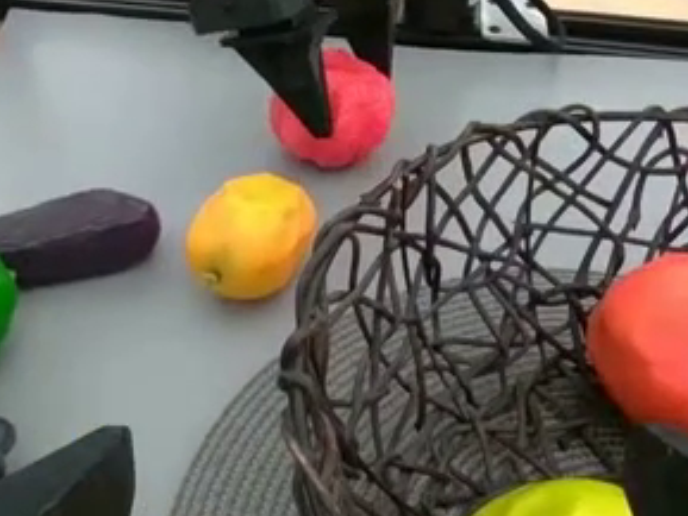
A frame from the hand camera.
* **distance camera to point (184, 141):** 48.5 cm
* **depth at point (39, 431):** 31.6 cm
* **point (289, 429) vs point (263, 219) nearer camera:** Point (289, 429)
